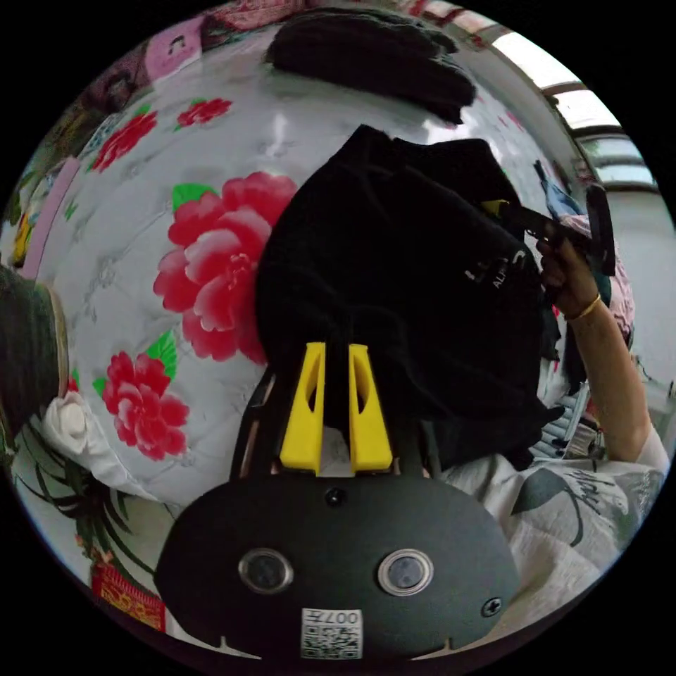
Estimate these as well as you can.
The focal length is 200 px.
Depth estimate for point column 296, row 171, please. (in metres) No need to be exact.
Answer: Approximately 0.18 metres.
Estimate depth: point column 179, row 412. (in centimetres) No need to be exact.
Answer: 18 centimetres from the camera.
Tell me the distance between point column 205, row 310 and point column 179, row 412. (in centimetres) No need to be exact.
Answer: About 12 centimetres, straight-line.
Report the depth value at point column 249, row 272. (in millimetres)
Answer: Around 186 millimetres.
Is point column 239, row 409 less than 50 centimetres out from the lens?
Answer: yes
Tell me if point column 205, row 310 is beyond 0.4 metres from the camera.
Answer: no
